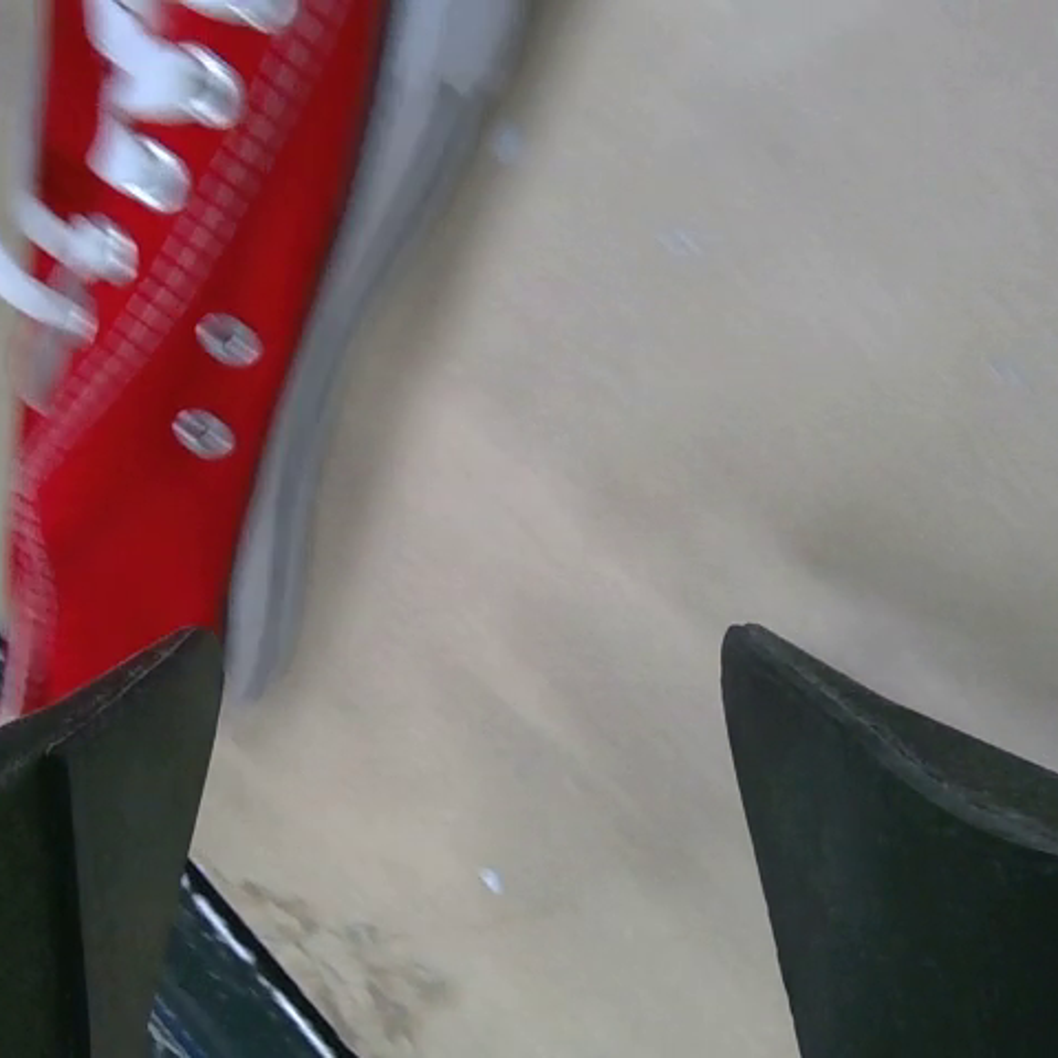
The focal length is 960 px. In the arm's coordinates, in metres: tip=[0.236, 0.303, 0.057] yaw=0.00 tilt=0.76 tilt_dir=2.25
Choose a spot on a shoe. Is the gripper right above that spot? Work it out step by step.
Shoe: pixel (256, 122)
Where the gripper would land: (592, 558)
Error right in the image ≈ -0.040 m
Error up in the image ≈ 0.077 m
Image right, in the arm's axes = (cos(yaw), sin(yaw)) = (cos(0.00), sin(0.00)) = (1.000, 0.000)
Image up, in the arm's axes = (-sin(yaw), cos(yaw)) = (0.000, 1.000)
Move = error right × image right + error up × image up = -0.040 × (1.000, 0.000) + 0.077 × (0.000, 1.000) = (-0.040, 0.077) m
Goal = tip + move = (0.236, 0.303) + (-0.040, 0.077) = (0.196, 0.380) m
Distance to move = √((-0.040)² + 0.077²) = 0.087 m
Lined up (within 0.02 m)? 0.087 ≥ 0.02, so no
